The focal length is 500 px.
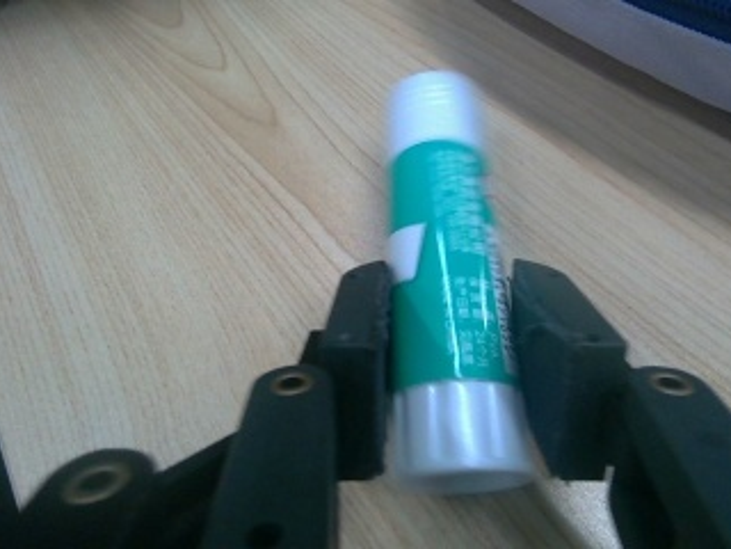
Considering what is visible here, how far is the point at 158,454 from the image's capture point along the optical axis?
0.110m

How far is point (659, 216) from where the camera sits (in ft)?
0.397

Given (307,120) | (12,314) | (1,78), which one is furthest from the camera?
(1,78)

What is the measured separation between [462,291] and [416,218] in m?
0.018

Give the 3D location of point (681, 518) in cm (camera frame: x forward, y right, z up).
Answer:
(4.8, 3.2, -2.5)

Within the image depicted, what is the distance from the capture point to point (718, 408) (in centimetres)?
5.9

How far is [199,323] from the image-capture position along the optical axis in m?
0.126

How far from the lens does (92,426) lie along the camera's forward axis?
11.6 centimetres

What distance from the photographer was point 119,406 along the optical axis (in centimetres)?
11.7

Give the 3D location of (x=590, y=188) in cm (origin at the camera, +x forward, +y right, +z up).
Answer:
(12.9, 6.1, 2.3)

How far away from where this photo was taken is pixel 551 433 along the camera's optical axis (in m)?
0.072

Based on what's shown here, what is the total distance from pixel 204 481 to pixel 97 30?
20.9cm

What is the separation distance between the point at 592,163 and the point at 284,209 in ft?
0.286

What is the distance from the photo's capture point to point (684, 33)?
109 mm

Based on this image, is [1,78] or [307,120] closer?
[307,120]

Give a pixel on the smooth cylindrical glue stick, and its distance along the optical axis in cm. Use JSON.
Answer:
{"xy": [448, 268], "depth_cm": 8.6}

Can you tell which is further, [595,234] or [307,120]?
[307,120]
